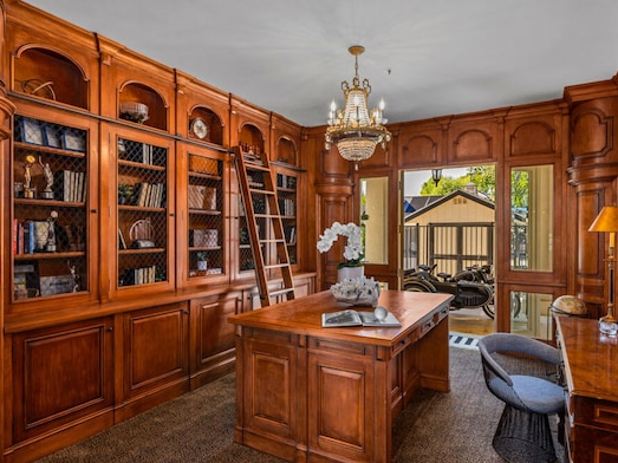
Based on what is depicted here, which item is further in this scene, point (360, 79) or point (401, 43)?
point (360, 79)

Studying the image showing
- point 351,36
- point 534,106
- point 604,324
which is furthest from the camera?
point 534,106

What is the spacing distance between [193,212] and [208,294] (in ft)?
2.78

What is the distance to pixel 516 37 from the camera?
2941mm

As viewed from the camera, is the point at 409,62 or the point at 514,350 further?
the point at 409,62

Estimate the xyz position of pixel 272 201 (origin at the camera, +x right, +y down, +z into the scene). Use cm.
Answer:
(-44, -37, 485)

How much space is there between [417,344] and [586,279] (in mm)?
2125

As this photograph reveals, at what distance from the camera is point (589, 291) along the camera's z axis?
4.10 meters

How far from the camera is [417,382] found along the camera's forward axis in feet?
11.7

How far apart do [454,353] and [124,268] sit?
3670 mm

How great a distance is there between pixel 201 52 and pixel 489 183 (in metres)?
9.60

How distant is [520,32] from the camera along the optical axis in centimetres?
287

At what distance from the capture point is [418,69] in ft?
11.7

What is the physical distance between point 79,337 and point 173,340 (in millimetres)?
823

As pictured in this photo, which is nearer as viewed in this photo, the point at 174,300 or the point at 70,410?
the point at 70,410

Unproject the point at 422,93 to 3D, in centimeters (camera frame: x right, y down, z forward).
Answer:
(122, -148, 420)

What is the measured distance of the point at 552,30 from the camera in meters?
2.84

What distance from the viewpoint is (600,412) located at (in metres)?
1.53

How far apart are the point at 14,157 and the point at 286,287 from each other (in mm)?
2816

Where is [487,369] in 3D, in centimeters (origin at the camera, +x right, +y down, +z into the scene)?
(111, 85, 239)

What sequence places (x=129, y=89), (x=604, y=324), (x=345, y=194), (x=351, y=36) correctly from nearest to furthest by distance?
1. (x=604, y=324)
2. (x=351, y=36)
3. (x=129, y=89)
4. (x=345, y=194)

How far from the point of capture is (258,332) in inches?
102

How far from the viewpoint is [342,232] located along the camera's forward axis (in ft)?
10.4
